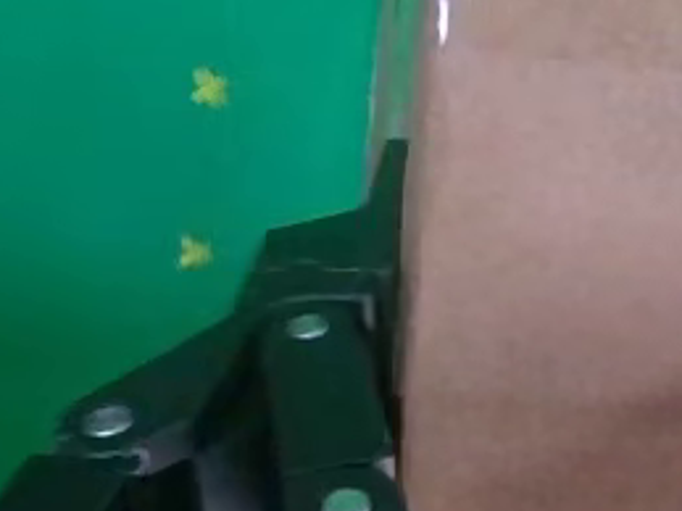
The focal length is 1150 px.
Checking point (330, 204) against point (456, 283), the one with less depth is point (456, 283).
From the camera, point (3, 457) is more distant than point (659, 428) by 26.0cm.
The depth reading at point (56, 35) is 38.1cm.
